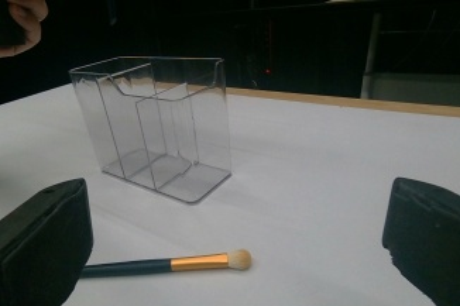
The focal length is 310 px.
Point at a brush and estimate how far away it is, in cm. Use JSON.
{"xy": [234, 260], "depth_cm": 18.1}
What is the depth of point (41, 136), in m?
0.43
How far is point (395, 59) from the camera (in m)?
1.67
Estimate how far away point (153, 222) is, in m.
0.23
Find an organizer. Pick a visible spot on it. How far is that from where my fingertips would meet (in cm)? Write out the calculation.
Where the fingertips would meet: pixel (232, 187), depth ≈ 11.2 cm
Organizer: pixel (151, 99), depth ≈ 21.3 cm
Forward = object depth − fingertip depth = 21.3 − 11.2 = 10.1 cm
Right of the fingertips ≈ -4.8 cm
Down from the fingertips ≈ -5.5 cm
Distance = √(forward² + right² + down²) = √(10.1² + (-4.8)² + (-5.5)²) = 12.5 cm
